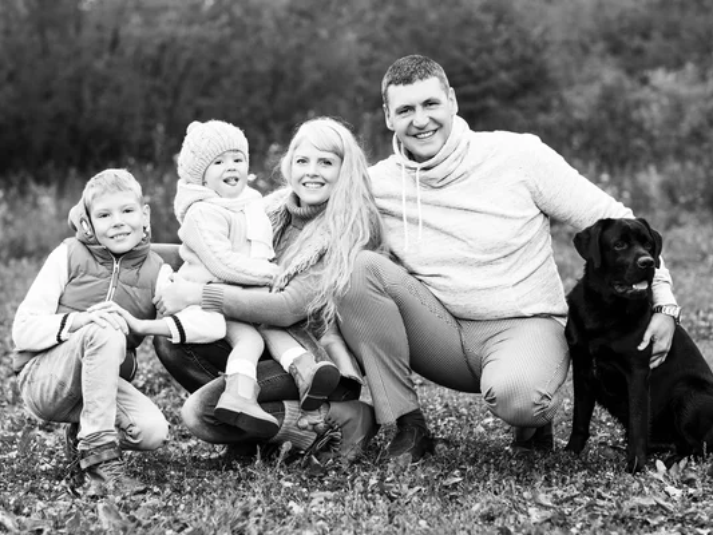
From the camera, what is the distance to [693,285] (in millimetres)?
10781

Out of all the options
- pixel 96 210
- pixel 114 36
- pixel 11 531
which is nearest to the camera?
pixel 11 531

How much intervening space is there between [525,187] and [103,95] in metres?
15.7

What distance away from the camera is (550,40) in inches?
1108

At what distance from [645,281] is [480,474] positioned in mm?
1147

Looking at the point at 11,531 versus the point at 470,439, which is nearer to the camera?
the point at 11,531

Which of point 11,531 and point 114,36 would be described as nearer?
point 11,531

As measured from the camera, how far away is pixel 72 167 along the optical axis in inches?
717

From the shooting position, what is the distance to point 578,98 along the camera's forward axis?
83.1 ft

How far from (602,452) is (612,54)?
90.3 feet

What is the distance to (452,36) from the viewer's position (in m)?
24.6

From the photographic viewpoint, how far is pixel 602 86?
25.5 m

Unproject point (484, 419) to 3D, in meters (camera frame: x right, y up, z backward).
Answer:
(0.74, -0.88, -6.16)

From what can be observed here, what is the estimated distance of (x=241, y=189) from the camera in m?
5.35

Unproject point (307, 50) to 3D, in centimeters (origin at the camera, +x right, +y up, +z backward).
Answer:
(-106, 467, -2296)

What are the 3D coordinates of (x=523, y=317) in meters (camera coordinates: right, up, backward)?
(0.81, -0.24, -5.20)

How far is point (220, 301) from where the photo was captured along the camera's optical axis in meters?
4.95

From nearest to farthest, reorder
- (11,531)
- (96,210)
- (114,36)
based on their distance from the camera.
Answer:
1. (11,531)
2. (96,210)
3. (114,36)

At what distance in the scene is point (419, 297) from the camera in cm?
515

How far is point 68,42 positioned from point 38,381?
1619 centimetres

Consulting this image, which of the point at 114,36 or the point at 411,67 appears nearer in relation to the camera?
the point at 411,67

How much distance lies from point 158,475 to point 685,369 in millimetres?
2499

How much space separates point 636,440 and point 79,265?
2.65 m
